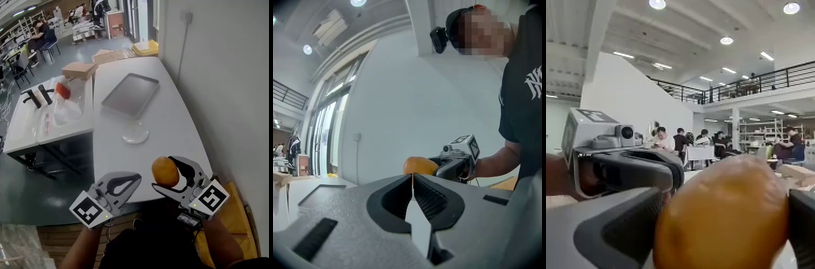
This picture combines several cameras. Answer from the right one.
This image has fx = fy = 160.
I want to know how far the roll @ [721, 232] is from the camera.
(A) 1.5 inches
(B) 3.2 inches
(B)
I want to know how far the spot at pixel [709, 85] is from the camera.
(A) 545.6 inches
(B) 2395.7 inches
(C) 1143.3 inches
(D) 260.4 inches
(D)
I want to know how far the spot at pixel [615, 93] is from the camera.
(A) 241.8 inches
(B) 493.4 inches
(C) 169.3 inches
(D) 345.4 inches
(C)
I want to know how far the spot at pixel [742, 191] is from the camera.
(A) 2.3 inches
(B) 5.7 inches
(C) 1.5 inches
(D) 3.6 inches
(D)
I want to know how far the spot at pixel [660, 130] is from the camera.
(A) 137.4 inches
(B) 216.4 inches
(A)
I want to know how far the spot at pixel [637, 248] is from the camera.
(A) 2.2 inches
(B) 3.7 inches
(B)
